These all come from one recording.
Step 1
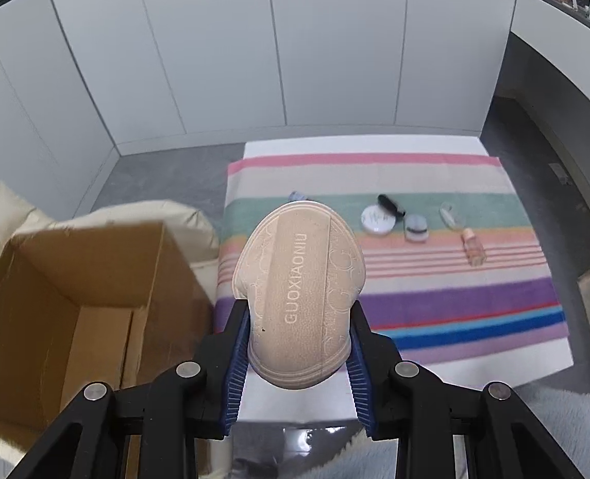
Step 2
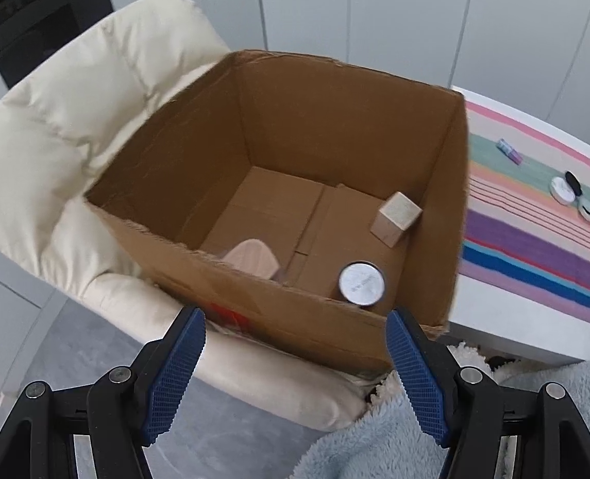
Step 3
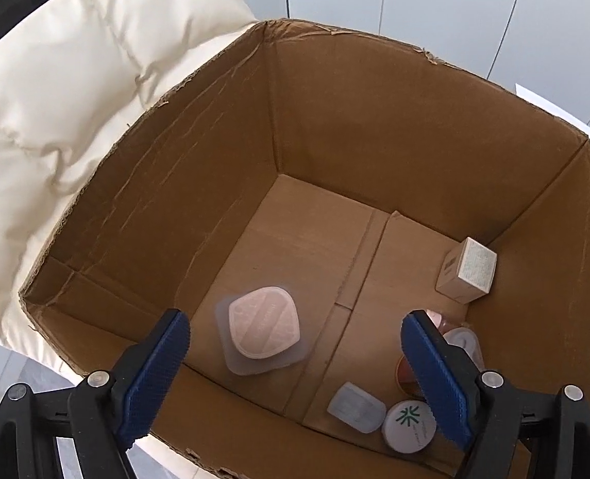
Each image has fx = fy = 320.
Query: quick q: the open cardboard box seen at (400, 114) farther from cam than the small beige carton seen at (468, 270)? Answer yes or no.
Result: no
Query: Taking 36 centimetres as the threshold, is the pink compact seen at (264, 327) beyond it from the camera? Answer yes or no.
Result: no
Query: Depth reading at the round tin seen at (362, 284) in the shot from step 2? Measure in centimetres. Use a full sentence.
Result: The round tin seen at (362, 284) in the shot from step 2 lies at roughly 34.1 centimetres from the camera.
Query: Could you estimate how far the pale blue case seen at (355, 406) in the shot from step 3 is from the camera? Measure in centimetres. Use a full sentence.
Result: The pale blue case seen at (355, 406) in the shot from step 3 is at a depth of 26.6 centimetres.
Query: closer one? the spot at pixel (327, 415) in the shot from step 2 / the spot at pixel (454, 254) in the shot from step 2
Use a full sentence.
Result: Comparing the spot at pixel (327, 415) in the shot from step 2 with the spot at pixel (454, 254) in the shot from step 2, the nearer to the camera is the spot at pixel (454, 254) in the shot from step 2.
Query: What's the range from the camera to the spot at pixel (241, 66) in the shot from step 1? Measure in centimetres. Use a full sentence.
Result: Measured from the camera, the spot at pixel (241, 66) in the shot from step 1 is 106.6 centimetres away.
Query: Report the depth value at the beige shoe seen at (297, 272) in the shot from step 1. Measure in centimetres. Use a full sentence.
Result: By my estimate, the beige shoe seen at (297, 272) in the shot from step 1 is 10.9 centimetres from the camera.
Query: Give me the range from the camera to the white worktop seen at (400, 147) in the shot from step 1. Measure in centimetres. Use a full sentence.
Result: From the lens, the white worktop seen at (400, 147) in the shot from step 1 is about 61.7 centimetres away.
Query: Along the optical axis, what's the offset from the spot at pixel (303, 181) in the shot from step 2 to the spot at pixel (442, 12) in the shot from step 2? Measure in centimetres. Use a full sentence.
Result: The depth of the spot at pixel (442, 12) in the shot from step 2 minus the depth of the spot at pixel (303, 181) in the shot from step 2 comes out to 35.8 centimetres.
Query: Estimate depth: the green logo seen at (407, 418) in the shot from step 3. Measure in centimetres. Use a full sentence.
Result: The green logo seen at (407, 418) in the shot from step 3 is at a depth of 25.7 centimetres.
